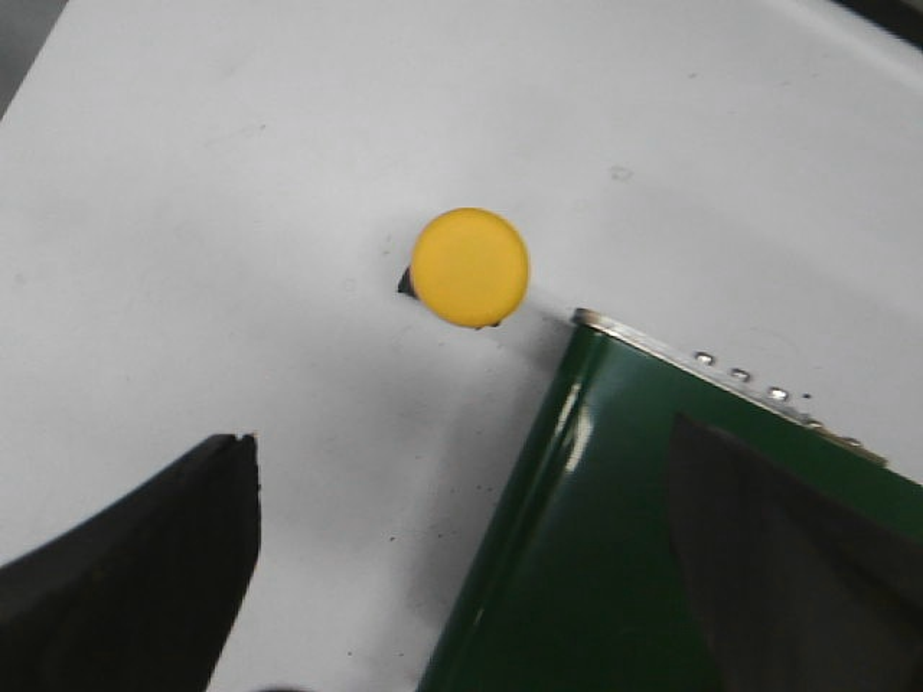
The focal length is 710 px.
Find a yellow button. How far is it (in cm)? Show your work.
Position in the image: (469, 265)
Endpoints: (470, 208), (470, 326)
Size in pixels = 326 − 208 = 118 px
Actual size ≈ 3.8 cm
Depth = focal length × actual size / size in pixels = 710 × 3.8 / 118 = 22.9 cm
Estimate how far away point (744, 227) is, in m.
0.31
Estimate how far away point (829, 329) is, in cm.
31.3
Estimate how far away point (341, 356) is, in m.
0.29
